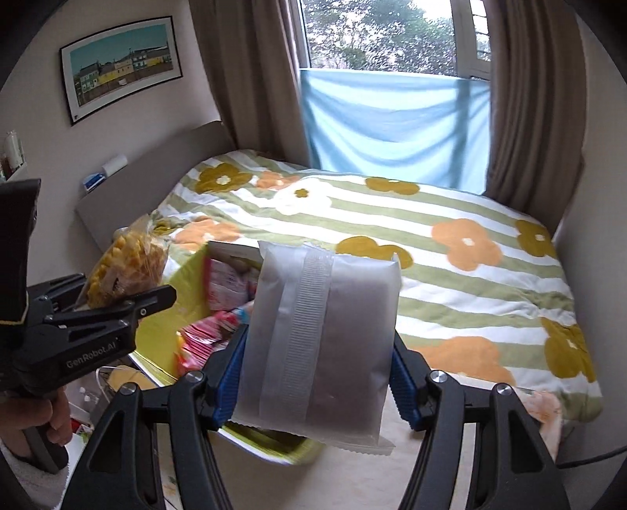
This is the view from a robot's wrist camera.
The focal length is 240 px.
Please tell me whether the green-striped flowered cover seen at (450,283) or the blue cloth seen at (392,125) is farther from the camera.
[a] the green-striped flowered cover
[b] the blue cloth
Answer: b
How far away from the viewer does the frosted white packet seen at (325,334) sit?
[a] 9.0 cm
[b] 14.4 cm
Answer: a
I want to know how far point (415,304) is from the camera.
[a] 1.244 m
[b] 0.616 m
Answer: b
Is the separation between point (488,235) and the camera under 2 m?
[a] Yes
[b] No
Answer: a
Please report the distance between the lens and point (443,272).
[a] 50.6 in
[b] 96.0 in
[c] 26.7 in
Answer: c
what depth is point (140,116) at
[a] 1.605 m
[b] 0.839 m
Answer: b
